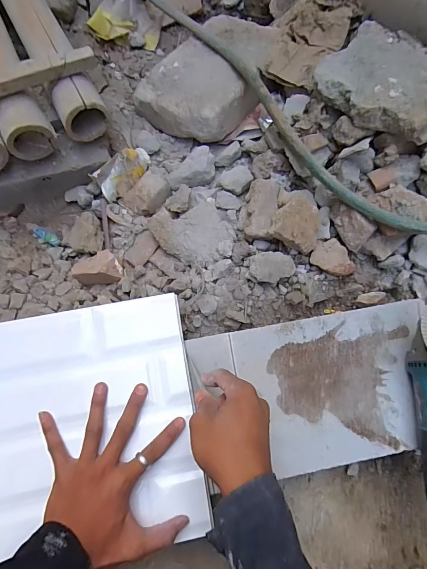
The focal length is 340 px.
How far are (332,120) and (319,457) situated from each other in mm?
522

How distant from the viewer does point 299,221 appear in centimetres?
52.5

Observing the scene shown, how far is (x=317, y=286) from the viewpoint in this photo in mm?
552

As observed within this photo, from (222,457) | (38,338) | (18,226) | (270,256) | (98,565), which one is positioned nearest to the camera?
(222,457)

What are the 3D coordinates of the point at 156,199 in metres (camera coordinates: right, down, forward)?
(-0.103, -0.153, 0.611)

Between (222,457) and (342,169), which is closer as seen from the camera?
(222,457)

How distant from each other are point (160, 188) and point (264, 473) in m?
0.481

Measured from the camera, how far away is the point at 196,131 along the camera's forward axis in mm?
625

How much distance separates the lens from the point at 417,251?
522 mm

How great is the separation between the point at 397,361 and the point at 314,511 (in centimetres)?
25.3

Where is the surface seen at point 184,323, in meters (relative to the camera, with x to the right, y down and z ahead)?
(-0.045, 0.062, 0.539)

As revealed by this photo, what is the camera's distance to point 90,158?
61.2 cm

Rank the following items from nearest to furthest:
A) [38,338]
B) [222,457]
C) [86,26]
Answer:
[222,457] < [38,338] < [86,26]

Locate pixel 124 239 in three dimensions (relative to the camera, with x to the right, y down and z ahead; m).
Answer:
(-0.161, -0.081, 0.612)

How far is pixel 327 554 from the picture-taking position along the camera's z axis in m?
0.487

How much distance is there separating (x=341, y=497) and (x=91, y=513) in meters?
0.366

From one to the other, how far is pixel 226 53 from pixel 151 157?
23.3 centimetres

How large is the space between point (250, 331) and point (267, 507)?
241 millimetres

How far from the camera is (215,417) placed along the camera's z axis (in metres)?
0.326

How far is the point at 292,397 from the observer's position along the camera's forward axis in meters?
0.467

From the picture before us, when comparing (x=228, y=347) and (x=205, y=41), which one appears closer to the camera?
(x=228, y=347)

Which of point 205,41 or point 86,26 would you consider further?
point 86,26

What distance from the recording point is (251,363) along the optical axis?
1.560ft
